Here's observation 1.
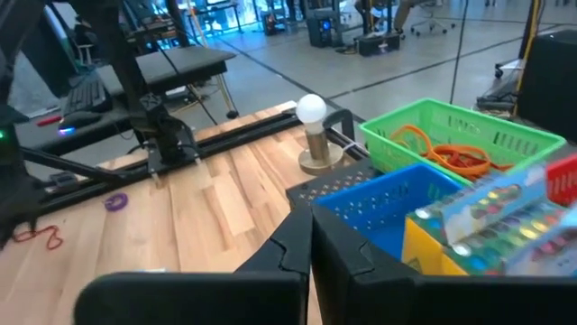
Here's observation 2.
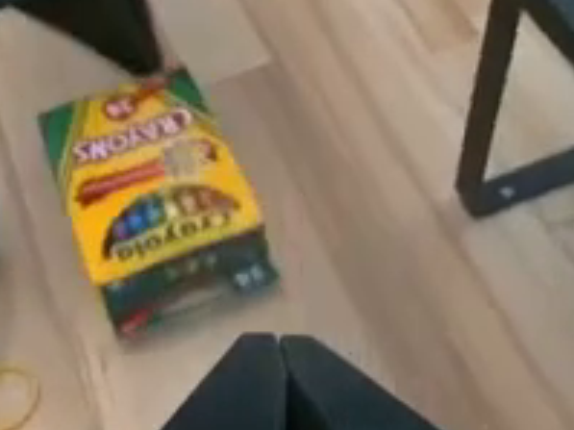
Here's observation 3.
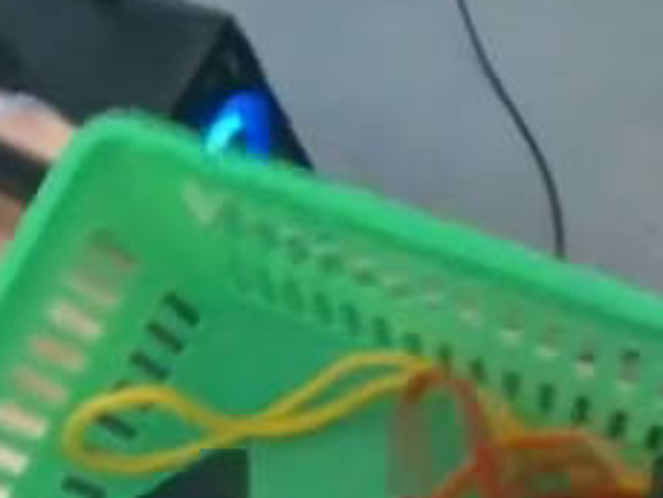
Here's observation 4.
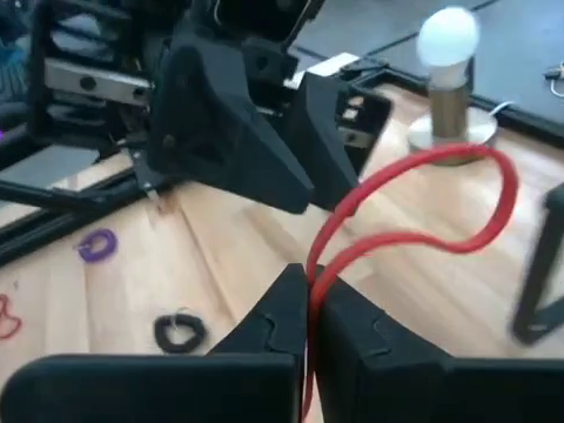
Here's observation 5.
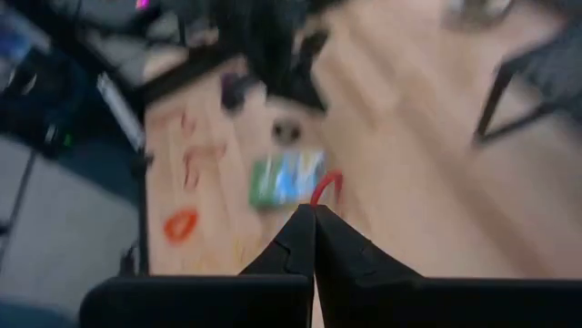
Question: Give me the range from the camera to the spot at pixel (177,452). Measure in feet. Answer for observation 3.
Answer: ~0.7 ft.

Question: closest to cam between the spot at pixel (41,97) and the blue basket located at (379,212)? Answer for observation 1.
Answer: The blue basket located at (379,212).

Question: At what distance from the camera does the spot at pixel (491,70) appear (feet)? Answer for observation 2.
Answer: ~1.1 ft.

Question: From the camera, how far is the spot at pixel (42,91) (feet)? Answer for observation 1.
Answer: ~13.6 ft.

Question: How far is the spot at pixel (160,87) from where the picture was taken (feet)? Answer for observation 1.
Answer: ~3.3 ft.

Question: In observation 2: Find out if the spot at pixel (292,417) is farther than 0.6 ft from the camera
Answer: No.

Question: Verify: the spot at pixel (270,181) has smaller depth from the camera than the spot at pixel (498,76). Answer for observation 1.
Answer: Yes.

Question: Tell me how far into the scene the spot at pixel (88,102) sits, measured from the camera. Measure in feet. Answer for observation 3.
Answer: ~3.0 ft.

